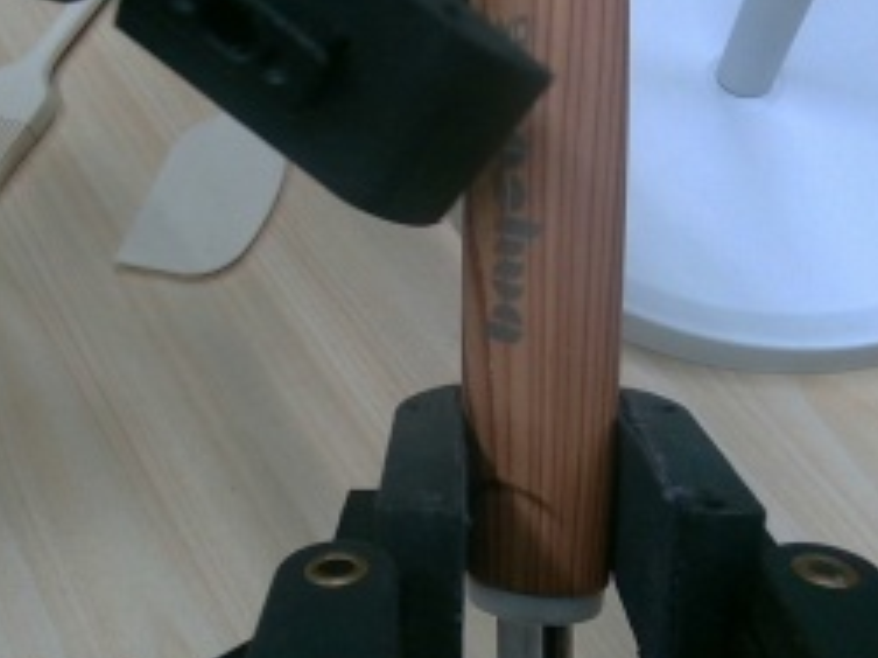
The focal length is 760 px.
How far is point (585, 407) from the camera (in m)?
0.087
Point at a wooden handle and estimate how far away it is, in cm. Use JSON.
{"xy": [543, 211], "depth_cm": 8.3}
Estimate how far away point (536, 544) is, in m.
0.088
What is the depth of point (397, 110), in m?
0.073
